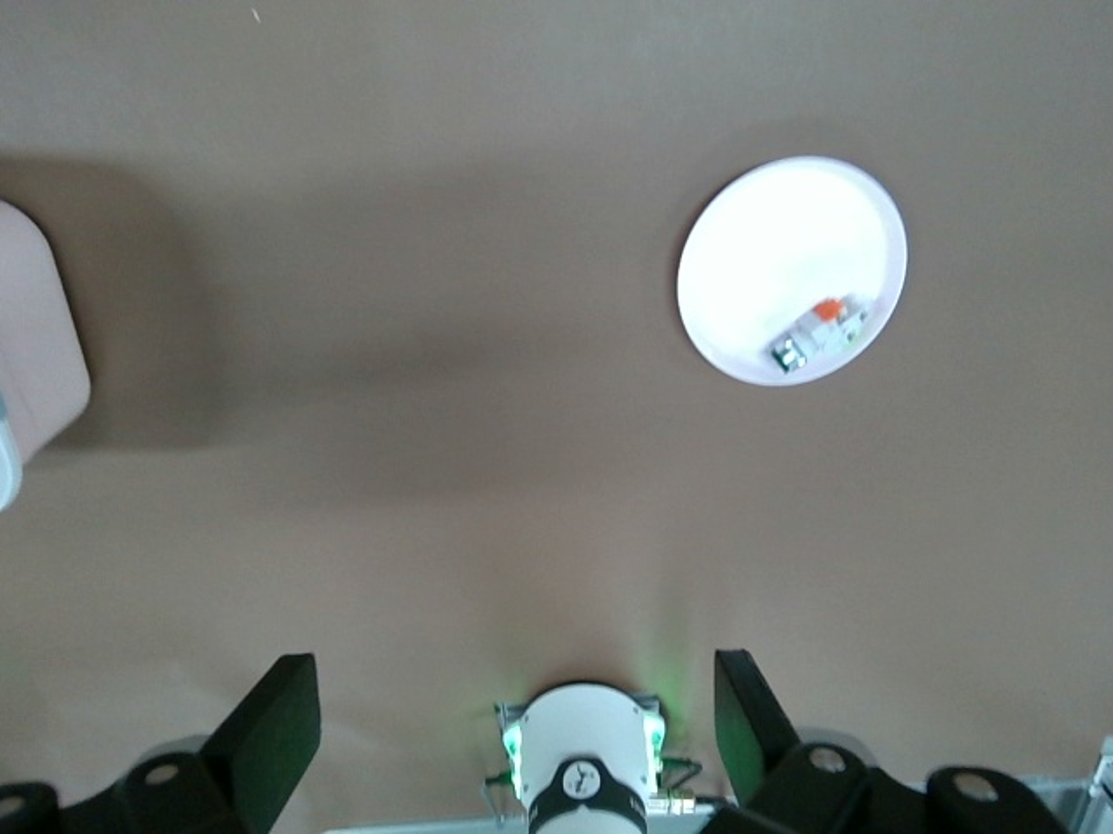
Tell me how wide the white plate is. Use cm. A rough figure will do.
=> Around 19cm.
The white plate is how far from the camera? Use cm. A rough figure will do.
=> Around 54cm.
